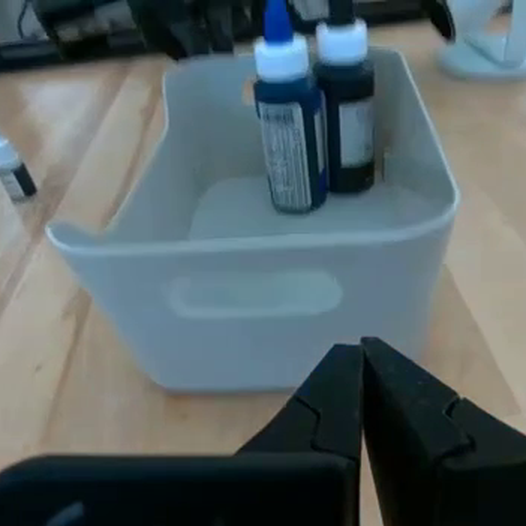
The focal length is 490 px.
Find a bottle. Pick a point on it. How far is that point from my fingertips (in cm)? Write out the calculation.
Where the fingertips would meet: at (359, 355), depth ≈ 10.9 cm
Bottle: at (285, 89), depth ≈ 24.7 cm
Forward = object depth − fingertip depth = 24.7 − 10.9 = 13.8 cm
Right of the fingertips ≈ -2.4 cm
Down from the fingertips ≈ -11.2 cm
Straight-line distance = √(forward² + right² + down²) = √(13.8² + (-2.4)² + (-11.2)²) = 17.9 cm
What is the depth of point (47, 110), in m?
0.480
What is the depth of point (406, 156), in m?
0.270
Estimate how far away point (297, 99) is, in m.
0.250
